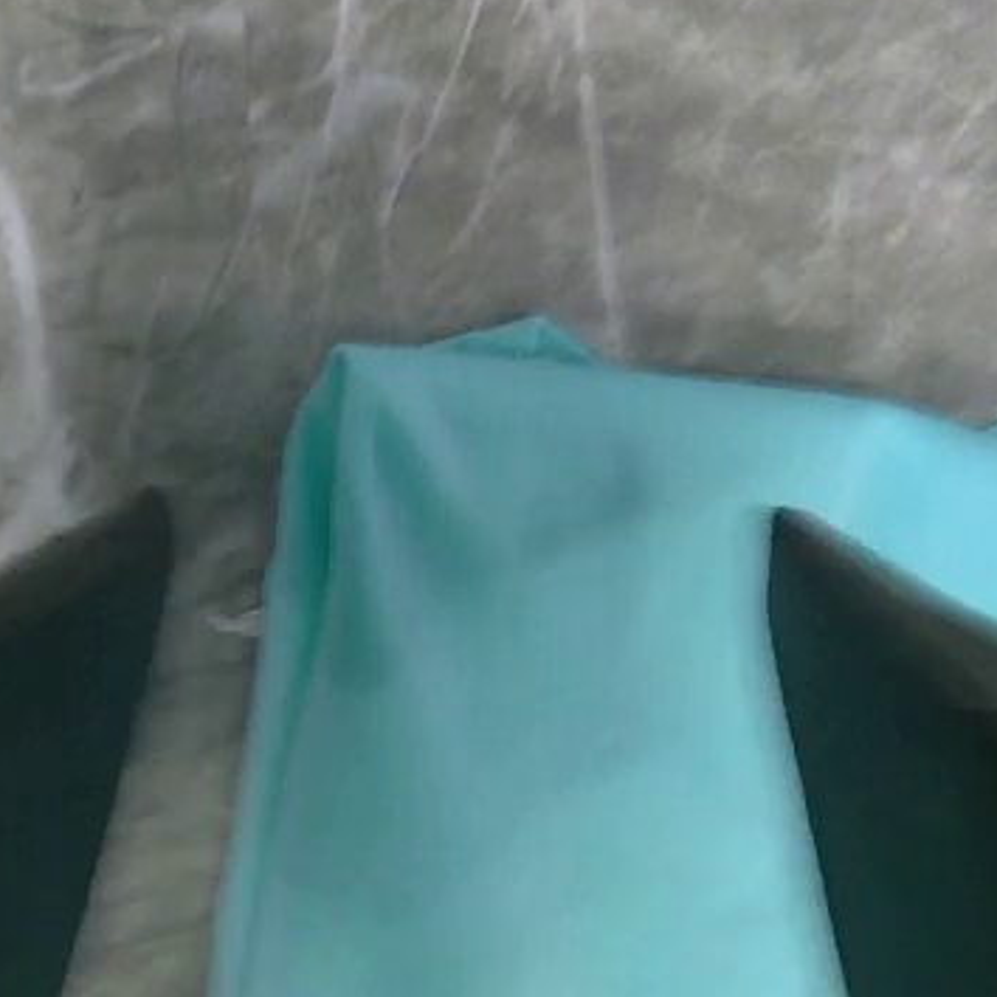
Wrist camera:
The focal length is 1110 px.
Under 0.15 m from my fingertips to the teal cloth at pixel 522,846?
Yes.
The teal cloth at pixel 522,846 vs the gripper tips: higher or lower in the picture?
Lower.
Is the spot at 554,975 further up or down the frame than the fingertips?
Down.
